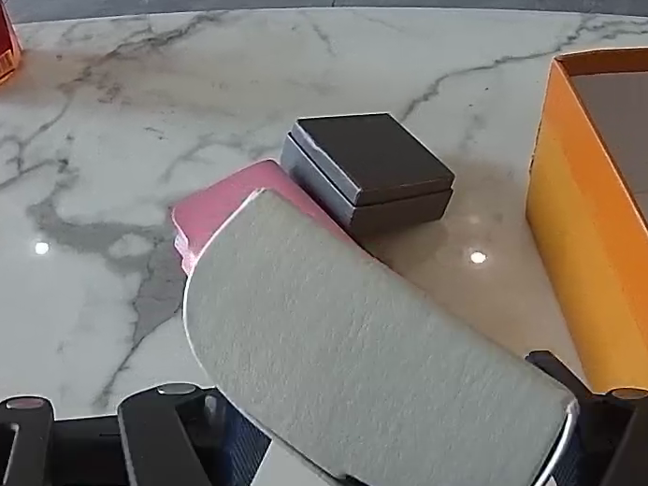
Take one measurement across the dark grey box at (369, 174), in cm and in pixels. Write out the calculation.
Physical span ≈ 8.9 cm
Edges: (307, 116), (422, 223)
Span in the image = √((422 − 307)² + (223 − 116)²) = 157 px
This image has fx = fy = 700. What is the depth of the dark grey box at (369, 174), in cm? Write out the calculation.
Distance = focal length × physical span / span in the image = 700 × 8.9 / 157 = 39.7 cm
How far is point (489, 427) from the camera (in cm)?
10.0
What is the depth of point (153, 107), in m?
0.48
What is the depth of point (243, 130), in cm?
46.7
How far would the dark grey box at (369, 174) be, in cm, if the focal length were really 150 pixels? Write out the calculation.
Distance = focal length × physical span / span in the image = 150 × 8.9 / 157 = 8.5 cm
